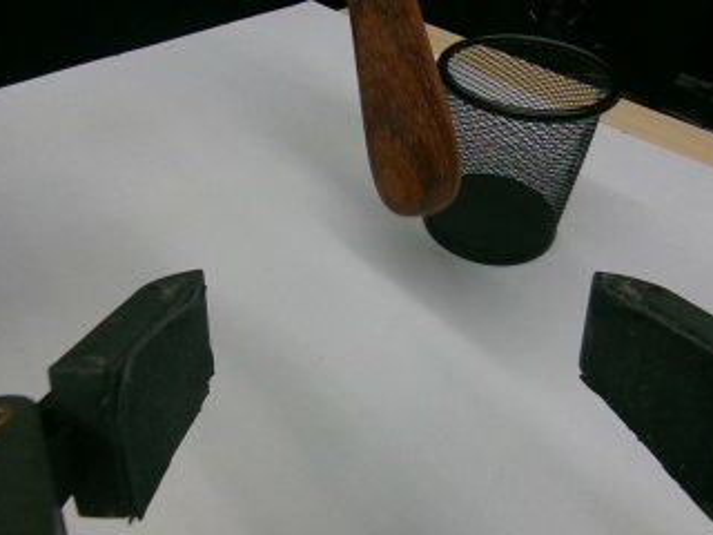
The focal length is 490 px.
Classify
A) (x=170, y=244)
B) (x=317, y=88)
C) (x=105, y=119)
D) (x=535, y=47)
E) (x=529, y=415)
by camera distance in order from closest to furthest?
(x=529, y=415)
(x=535, y=47)
(x=170, y=244)
(x=105, y=119)
(x=317, y=88)

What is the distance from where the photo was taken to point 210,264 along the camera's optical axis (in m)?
0.279

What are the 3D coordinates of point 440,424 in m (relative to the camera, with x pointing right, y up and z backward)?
(0.037, -0.069, -0.213)

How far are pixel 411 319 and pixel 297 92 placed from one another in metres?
0.259

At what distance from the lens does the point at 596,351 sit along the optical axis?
0.296 ft

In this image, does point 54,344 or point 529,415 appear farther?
point 54,344

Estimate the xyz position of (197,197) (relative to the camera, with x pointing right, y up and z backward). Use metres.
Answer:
(-0.106, 0.047, -0.320)

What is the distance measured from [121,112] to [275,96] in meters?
0.127

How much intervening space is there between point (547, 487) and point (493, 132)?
154 millimetres

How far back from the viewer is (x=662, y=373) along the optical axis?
0.245 ft

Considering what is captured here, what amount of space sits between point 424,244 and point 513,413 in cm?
11.4

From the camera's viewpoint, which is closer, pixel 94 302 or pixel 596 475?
pixel 596 475

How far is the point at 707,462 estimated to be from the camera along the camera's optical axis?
0.223 feet

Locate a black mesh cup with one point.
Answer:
(515,150)

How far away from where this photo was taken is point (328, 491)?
19.3cm

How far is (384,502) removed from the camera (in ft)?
0.625

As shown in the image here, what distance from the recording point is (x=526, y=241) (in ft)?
0.900

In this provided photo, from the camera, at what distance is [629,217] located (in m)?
0.312
